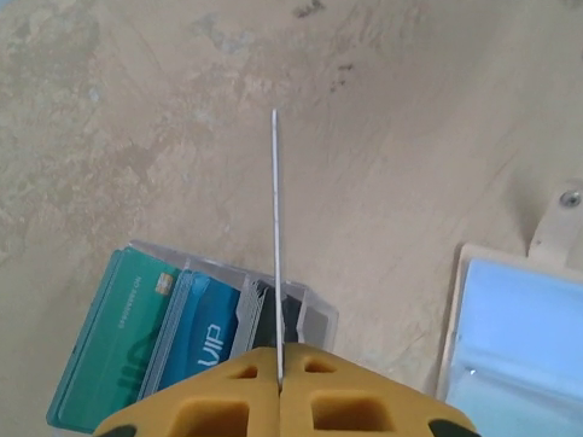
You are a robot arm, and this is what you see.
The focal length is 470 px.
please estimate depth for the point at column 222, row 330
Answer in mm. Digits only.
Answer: 254
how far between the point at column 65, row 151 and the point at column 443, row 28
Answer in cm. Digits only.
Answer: 32.2
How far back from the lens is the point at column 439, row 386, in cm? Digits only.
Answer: 27.6
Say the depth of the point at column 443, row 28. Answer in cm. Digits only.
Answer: 38.6
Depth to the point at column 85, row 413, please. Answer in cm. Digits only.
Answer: 21.9
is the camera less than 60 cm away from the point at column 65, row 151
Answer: Yes.
